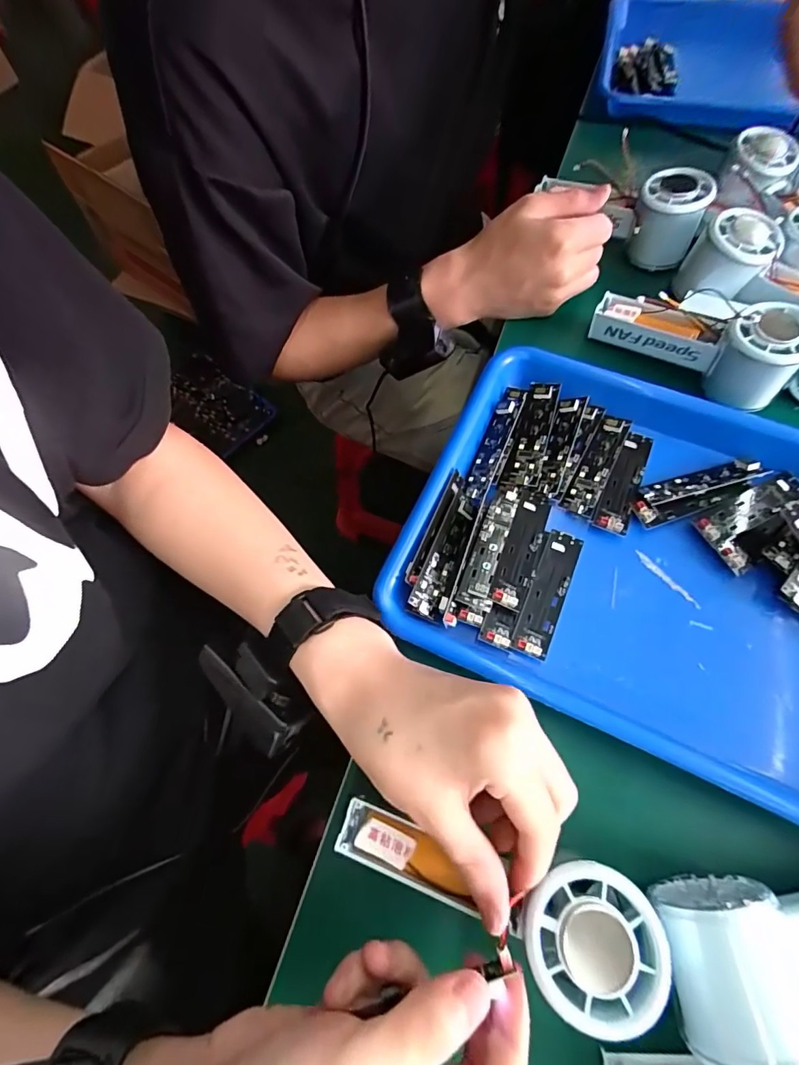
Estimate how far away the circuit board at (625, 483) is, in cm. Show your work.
Edges: (641, 435), (606, 531)
Actual span ≈ 7.6 cm
Apparent span = sqrt((641 - 606)^2 + (531 - 435)^2) = 102 px
Focal length ≈ 460 px
Depth = focal length * actual span / apparent span = 460 * 7.6 / 102 = 34.3 cm
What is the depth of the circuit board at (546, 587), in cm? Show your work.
Edges: (566, 533), (525, 654)
Actual span ≈ 8.5 cm
Apparent span = sqrt((566 - 525)^2 + (654 - 533)^2) = 128 px
Depth = focal length * actual span / apparent span = 460 * 8.5 / 128 = 30.5 cm
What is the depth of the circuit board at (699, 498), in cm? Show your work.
Edges: (632, 510), (766, 472)
Actual span ≈ 10.0 cm
Apparent span = sqrt((766 - 632)^2 + (510 - 472)^2) = 139 px
Depth = focal length * actual span / apparent span = 460 * 10.0 / 139 = 33.1 cm
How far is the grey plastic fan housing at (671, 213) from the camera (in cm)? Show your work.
Edges: (694, 168), (642, 270)
Actual span ≈ 10.3 cm
Apparent span = sqrt((694 - 642)^2 + (270 - 168)^2) = 114 px
Depth = focal length * actual span / apparent span = 460 * 10.3 / 114 = 41.6 cm
